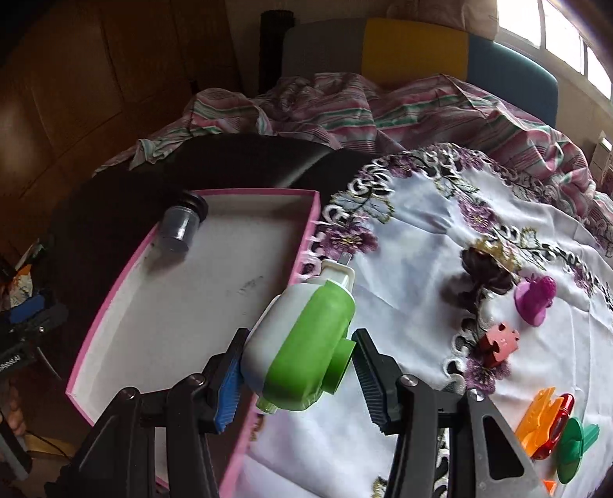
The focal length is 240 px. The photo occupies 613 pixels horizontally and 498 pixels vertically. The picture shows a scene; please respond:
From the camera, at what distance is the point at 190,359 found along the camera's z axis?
168 mm

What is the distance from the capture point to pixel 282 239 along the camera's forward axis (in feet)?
0.820

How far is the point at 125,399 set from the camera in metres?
0.051

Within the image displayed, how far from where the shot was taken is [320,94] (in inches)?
24.87

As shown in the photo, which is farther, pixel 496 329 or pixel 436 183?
pixel 436 183

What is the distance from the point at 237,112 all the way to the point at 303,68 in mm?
443

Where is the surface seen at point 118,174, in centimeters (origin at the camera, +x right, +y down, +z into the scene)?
(-54.8, -23.3, 52.6)

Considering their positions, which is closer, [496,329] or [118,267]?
[496,329]

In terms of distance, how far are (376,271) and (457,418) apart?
0.171 metres

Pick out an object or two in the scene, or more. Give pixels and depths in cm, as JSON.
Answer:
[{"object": "black lid", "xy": [195, 204], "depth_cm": 25.2}, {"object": "dark flower ornament", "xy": [484, 270], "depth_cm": 16.9}, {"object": "white floral cloth", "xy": [424, 239], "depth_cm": 24.4}, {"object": "pink tray", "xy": [306, 239], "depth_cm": 21.4}]

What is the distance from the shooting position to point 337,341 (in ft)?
0.297

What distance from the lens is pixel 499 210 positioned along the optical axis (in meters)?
0.270

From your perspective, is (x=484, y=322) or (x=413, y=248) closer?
(x=484, y=322)

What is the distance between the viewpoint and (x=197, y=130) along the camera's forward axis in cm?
55.7

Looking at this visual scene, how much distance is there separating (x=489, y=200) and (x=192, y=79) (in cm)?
135.3

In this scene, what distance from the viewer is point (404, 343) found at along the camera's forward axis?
172mm

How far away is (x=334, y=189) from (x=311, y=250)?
0.361 ft

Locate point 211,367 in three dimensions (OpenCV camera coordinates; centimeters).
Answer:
(-3.6, 4.4, 7.8)
